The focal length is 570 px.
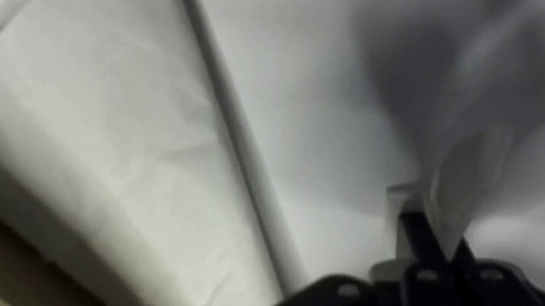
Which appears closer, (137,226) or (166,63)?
(166,63)

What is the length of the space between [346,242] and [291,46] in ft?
0.21

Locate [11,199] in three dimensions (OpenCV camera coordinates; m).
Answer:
(-0.075, 0.014, 0.170)

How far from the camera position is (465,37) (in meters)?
0.13

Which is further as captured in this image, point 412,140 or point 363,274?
point 363,274

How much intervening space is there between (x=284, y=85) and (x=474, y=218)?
0.07 m

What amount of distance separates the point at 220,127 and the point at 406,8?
2.17 inches

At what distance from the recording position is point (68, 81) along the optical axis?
0.486 feet

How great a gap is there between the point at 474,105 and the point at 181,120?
7.4cm

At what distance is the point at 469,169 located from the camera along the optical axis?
14.4cm

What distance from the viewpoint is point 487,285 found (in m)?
0.12

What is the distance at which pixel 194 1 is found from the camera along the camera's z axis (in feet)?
0.44

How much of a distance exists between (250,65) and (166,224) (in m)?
0.06

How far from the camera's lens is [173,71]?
0.14 metres

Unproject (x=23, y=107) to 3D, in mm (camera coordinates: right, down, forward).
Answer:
(-64, -12, 155)

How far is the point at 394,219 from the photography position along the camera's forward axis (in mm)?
162

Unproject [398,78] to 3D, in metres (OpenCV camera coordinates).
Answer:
(0.031, -0.018, 0.137)

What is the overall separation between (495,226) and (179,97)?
0.10m

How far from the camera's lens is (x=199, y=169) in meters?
0.15

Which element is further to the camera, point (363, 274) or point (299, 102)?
point (363, 274)

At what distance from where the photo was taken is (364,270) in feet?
0.57
